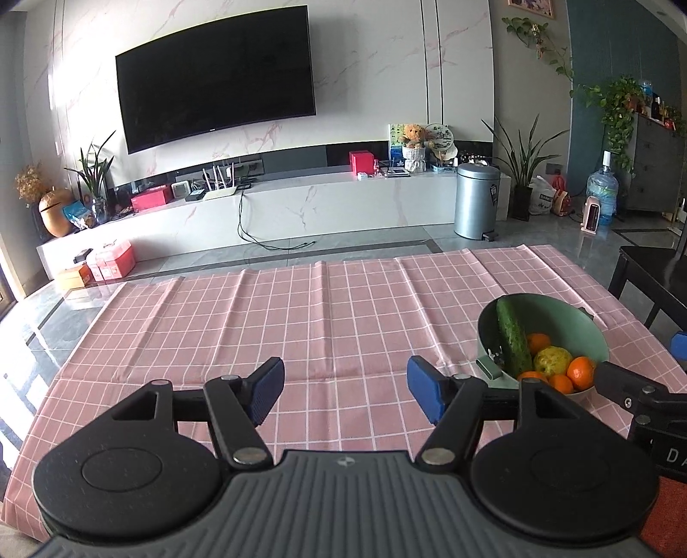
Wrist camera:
Query: how far away is the cucumber near x=514, y=340 from the camera in this shot
(Unit: feet) Number only.
Result: 1.2
Query: What's the range from the camera to the spot at x=257, y=242? (Unit: feet) Number only.
Result: 5.9
Query: Camera-to-spot at x=594, y=231 range? (Unit: feet) Number only.
Result: 5.6
Query: How far is the cucumber near x=514, y=340 located from the spot at x=150, y=157? (Unit: feet) Number only.
Result: 7.1
Query: Distance of the spot at x=363, y=393 relative to the spot at x=254, y=69? (Unit: feet) Number only.
Result: 5.7
Query: Depth estimate for the spot at x=134, y=274, please. (Unit: feet) Number only.
Result: 5.3
Query: Find the depth of the spot at x=363, y=393. (Unit: feet) Number only.
Result: 1.3
Query: Which of the spot at x=150, y=157 or the spot at x=303, y=19 is the shorter distance from the camera?
Result: spot at x=303, y=19
